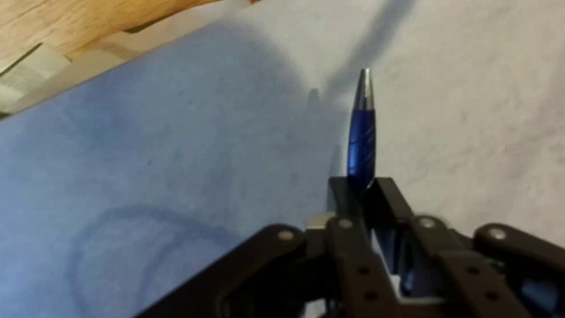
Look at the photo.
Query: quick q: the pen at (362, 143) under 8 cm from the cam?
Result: No
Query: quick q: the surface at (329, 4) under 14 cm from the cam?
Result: No
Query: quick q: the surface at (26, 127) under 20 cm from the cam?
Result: No
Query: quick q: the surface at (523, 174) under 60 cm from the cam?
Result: Yes
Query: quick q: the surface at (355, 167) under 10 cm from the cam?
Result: No
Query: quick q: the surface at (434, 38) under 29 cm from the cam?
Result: Yes
